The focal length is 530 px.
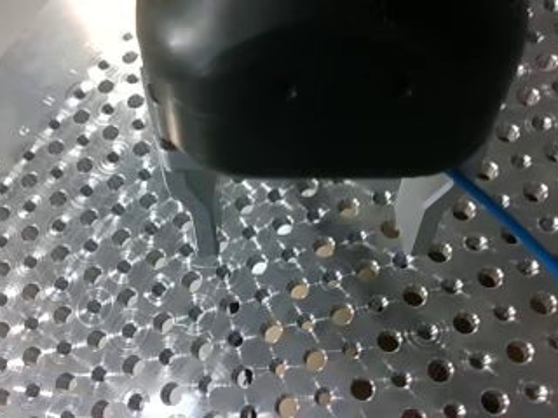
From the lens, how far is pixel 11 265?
0.237 m

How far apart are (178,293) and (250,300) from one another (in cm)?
3.1

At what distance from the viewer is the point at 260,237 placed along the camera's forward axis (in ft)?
0.733

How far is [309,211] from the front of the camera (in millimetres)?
225

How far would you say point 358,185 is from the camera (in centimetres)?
22.6

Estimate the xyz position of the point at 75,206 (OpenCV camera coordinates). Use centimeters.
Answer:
(-9.4, -0.1, 24.5)

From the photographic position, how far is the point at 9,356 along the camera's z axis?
0.220 m

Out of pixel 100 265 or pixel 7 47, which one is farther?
pixel 7 47

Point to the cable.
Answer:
(543, 255)

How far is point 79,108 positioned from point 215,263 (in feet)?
0.373

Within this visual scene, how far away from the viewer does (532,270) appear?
0.201 metres

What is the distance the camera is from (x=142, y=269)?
226 mm

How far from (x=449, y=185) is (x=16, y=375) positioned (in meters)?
0.186

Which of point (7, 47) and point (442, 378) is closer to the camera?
point (442, 378)

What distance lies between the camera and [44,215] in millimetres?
245

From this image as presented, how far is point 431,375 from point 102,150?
0.178 metres

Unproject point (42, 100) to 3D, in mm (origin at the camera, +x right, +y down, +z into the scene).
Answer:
(-122, -56, 274)

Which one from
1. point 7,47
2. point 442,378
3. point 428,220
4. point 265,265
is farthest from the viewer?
point 7,47
